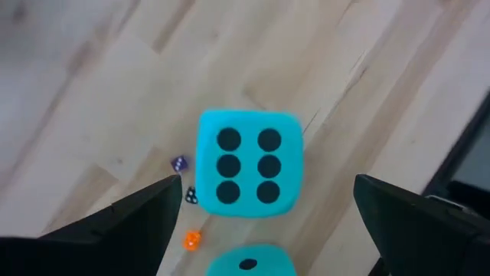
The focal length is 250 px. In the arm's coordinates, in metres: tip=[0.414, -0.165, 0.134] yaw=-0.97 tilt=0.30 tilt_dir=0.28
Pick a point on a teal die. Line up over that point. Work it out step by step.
Teal die: at (249, 152)
Where the gripper would land: (252, 160)
Gap right in the picture ≈ -0.002 m
Gap up in the picture ≈ 0.006 m
Picture right, in the arm's axes = (cos(yaw), sin(yaw)) = (cos(-0.97), sin(-0.97)) = (0.565, -0.825)
Picture up, in the arm's axes = (-sin(yaw), cos(yaw)) = (0.825, 0.565)
Move = gap right · picture right + gap up · picture up = -0.002 · (0.565, -0.825) + 0.006 · (0.825, 0.565) = (0.004, 0.005) m
New position = tip + move = (0.414, -0.165) + (0.004, 0.005) = (0.418, -0.160) m
Distance to move = √(0.004² + 0.005²) = 0.006 m
Lined up to begin with (within 0.02 m)? 0.006 < 0.02, so yes
